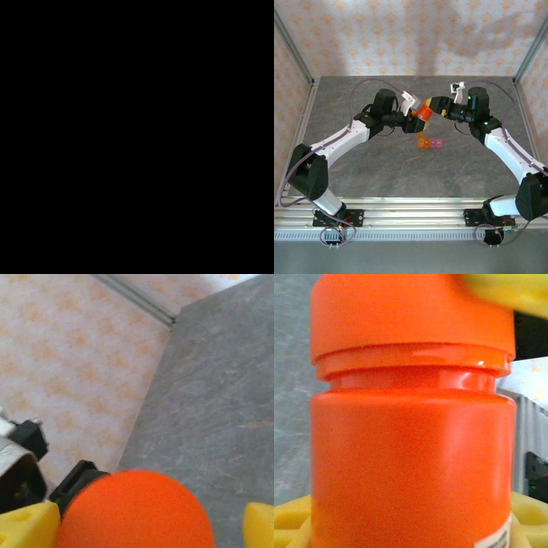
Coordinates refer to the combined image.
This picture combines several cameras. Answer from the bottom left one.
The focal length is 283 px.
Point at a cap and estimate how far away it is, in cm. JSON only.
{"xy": [134, 528], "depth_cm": 9.5}
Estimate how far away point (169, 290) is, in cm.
74.6
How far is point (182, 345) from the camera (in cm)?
70.9
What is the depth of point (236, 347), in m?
0.531
